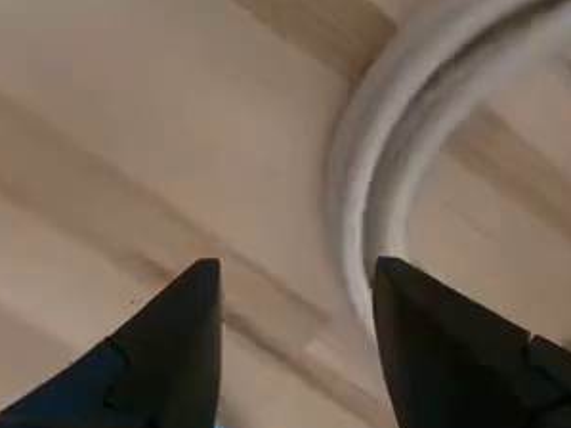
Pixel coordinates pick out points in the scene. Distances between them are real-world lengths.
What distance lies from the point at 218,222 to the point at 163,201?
0.02 metres

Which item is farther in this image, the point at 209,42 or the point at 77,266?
the point at 77,266

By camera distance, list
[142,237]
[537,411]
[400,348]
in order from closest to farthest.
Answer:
[537,411]
[400,348]
[142,237]

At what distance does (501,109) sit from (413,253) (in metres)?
0.04

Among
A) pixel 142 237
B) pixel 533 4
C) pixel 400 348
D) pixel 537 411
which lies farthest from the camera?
pixel 142 237

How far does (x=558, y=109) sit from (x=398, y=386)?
86mm

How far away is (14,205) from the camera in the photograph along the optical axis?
0.539ft

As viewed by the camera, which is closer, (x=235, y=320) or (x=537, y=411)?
(x=537, y=411)

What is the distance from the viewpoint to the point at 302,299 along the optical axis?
0.18 m

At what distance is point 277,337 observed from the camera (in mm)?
186

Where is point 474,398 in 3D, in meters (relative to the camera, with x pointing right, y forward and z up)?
(0.023, 0.078, -0.022)

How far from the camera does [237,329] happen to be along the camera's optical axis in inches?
7.26

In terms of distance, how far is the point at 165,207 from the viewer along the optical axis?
165 mm

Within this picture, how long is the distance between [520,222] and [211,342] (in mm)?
111

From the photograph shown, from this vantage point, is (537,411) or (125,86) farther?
(125,86)

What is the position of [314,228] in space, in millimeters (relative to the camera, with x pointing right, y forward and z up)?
(7, 168, -4)

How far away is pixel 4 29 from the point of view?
0.466ft

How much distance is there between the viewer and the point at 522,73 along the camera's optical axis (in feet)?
0.49

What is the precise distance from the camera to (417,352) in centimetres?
9.4

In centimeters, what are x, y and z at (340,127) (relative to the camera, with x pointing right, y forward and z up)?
(1.4, 15.5, 2.2)

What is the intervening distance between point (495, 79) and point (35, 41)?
0.11 metres

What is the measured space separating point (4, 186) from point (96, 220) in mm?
26

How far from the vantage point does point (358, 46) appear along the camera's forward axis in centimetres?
14.5
